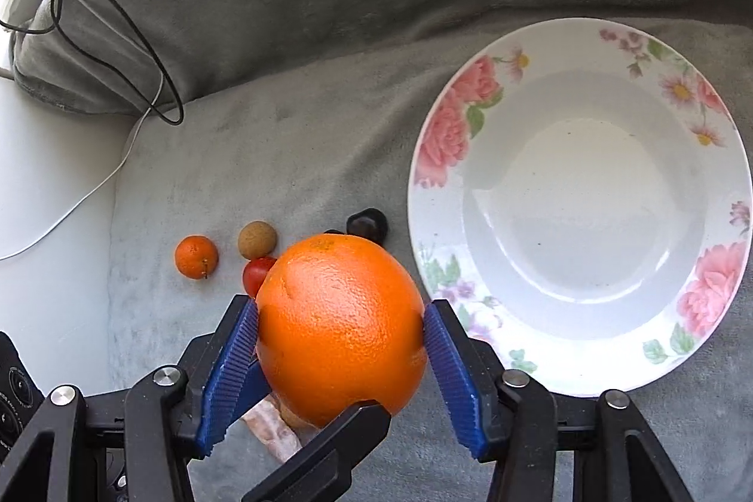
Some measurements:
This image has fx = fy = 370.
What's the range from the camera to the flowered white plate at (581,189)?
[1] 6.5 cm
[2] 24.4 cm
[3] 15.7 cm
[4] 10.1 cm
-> 3
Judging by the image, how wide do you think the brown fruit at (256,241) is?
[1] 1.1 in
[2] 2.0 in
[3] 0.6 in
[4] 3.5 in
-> 1
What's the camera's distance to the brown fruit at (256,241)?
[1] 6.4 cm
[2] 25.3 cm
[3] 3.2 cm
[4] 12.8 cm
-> 2
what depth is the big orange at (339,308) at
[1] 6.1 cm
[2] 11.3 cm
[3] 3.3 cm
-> 2
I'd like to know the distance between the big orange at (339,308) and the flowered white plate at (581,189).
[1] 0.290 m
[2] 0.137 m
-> 2
